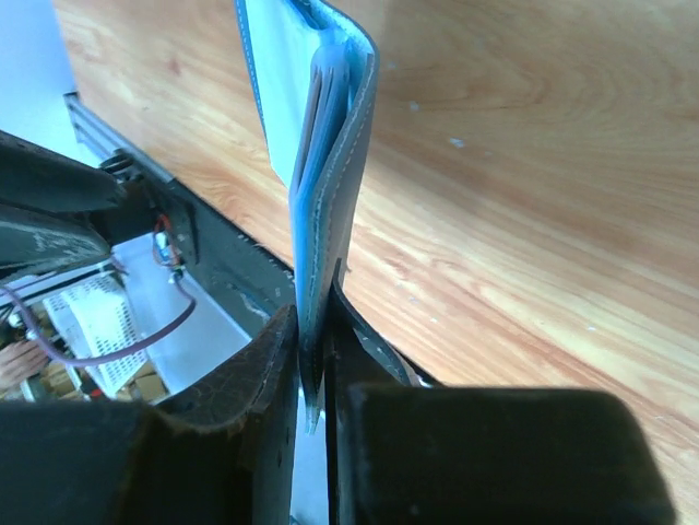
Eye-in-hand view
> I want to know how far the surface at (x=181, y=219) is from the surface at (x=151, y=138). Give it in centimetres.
They're about 9 cm apart.
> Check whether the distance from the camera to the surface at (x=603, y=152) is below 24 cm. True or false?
True
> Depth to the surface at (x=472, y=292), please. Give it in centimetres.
About 22 cm.
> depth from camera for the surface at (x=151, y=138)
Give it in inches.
It's 19 in away.
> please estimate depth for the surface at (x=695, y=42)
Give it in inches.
5 in from the camera.
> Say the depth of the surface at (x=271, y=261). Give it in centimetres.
Roughly 37 cm from the viewpoint.
